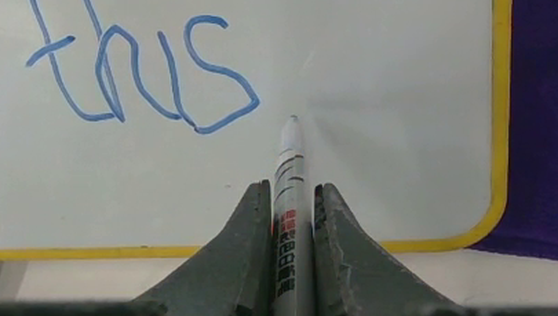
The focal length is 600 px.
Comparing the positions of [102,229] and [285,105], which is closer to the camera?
[285,105]

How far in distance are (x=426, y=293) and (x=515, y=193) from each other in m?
0.196

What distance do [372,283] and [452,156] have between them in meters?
0.151

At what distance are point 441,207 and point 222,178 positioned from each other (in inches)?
3.53

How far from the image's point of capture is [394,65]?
212 mm

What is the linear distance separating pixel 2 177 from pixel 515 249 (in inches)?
8.97

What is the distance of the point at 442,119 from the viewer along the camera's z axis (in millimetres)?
219

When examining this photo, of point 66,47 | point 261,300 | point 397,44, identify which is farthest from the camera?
point 66,47

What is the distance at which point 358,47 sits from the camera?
21.1 cm

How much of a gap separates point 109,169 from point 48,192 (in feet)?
0.109

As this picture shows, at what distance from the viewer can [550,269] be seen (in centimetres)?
25.5

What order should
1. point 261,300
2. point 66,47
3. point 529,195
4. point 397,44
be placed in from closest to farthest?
point 261,300 < point 397,44 < point 66,47 < point 529,195

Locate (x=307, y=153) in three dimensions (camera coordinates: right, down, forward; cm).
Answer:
(1.2, -0.2, 23.6)

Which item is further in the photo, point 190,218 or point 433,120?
point 190,218

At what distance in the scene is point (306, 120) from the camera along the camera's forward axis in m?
0.228

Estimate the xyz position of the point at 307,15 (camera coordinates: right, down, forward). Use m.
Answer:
(0.010, -0.050, 0.208)

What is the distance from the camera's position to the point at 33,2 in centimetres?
22.3

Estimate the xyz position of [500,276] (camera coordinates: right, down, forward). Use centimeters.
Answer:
(9.7, 5.2, 25.9)

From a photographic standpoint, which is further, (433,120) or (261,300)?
(433,120)

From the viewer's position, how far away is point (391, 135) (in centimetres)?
22.6

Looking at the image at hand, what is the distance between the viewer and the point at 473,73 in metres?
0.209

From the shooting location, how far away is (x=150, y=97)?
23.5 centimetres

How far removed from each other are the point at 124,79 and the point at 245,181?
63 millimetres
